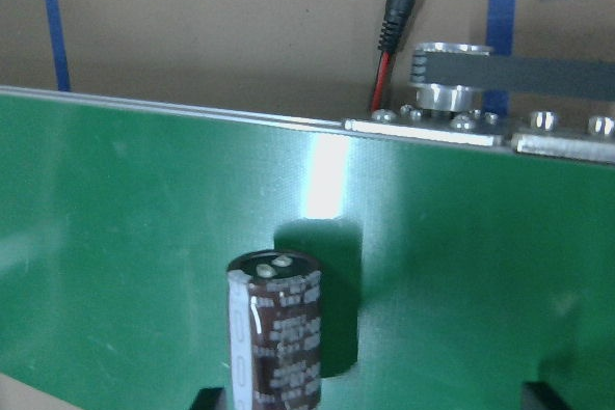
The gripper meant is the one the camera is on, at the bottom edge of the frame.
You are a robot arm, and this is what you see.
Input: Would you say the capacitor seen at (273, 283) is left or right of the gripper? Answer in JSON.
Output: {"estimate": "left"}
